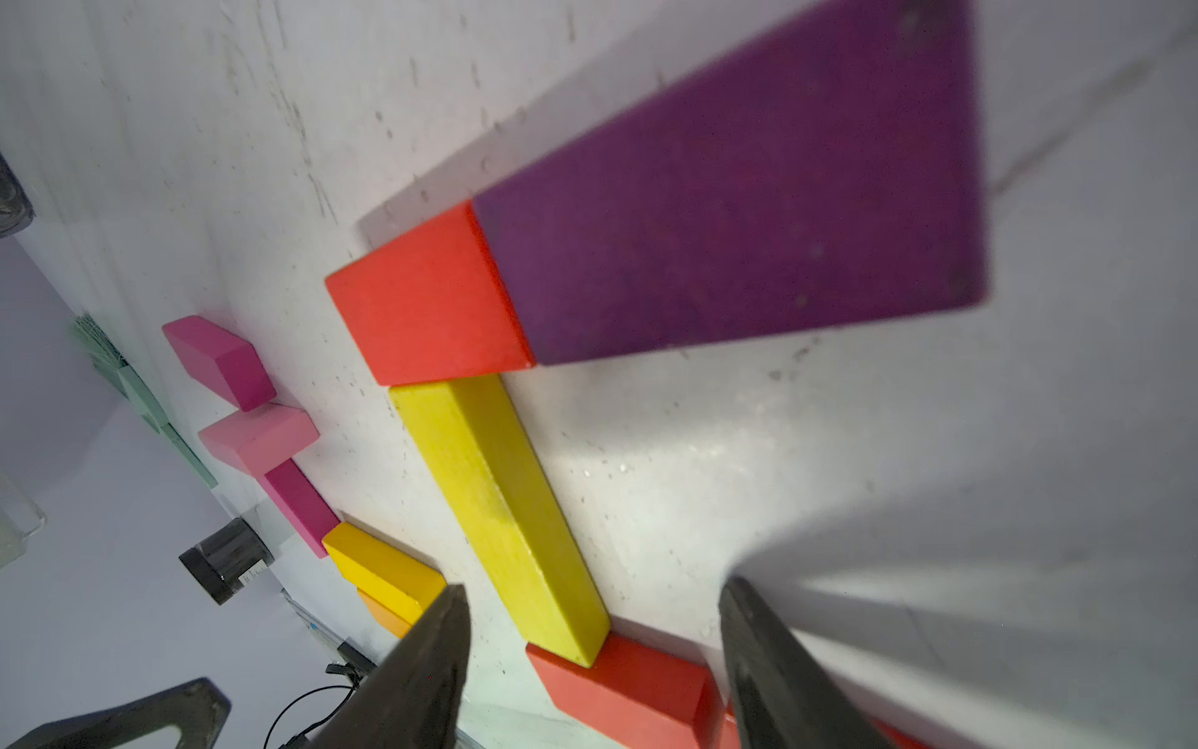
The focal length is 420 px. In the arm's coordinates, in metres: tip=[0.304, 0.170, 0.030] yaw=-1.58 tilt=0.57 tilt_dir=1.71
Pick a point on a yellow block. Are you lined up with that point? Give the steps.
Yellow block: pixel (500, 512)
Spot straight below the gripper: (632, 543)
Gap right in the picture ≈ -0.030 m
Gap up in the picture ≈ 0.008 m
Picture right, in the arm's axes = (cos(yaw), sin(yaw)) = (cos(-1.58), sin(-1.58)) = (-0.009, -1.000)
Picture up, in the arm's axes = (-sin(yaw), cos(yaw)) = (1.000, -0.009)
Move = gap right × picture right + gap up × picture up = -0.030 × (-0.009, -1.000) + 0.008 × (1.000, -0.009) = (0.008, 0.030) m
Goal = tip + move = (0.304, 0.170) + (0.008, 0.030) = (0.312, 0.200) m
Distance to move = √(0.008² + 0.030²) = 0.031 m
Lined up (within 0.02 m)? 0.031 ≥ 0.02, so no
